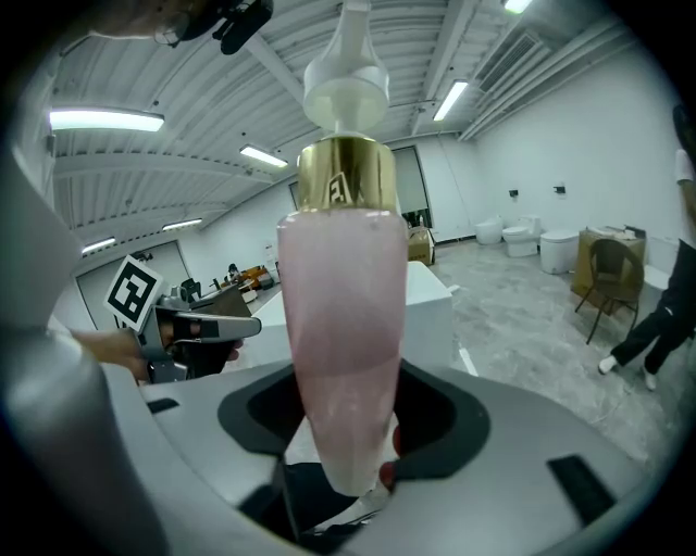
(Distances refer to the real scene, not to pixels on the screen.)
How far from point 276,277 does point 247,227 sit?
72.94 inches

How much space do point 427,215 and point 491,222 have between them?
59.02 inches

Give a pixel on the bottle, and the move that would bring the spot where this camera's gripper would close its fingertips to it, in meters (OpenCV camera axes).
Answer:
(343, 326), offset (0.003, -0.034, -0.043)

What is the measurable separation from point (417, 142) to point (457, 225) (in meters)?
2.29

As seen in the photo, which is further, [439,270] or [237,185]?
[237,185]

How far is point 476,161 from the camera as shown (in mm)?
2962

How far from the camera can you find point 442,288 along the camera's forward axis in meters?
0.90

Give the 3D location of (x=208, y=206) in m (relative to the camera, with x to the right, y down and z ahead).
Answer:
(-4.013, -1.980, 3.477)

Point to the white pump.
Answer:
[345,76]

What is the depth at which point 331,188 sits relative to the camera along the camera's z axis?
6.3cm

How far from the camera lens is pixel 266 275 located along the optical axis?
14.469 feet

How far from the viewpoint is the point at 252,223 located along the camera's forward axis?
438.9cm

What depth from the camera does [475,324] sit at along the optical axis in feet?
3.99

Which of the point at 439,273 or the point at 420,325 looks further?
the point at 439,273

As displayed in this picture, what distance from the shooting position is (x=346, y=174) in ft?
0.20

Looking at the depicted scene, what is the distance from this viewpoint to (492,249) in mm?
2666

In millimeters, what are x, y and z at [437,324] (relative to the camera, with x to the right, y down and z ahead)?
(487, 266, 861)

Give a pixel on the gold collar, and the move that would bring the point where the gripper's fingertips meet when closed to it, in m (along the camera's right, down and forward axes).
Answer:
(345, 178), offset (0.004, -0.094, -0.045)

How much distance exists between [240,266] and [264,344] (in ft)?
16.38

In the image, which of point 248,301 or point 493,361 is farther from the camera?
point 248,301
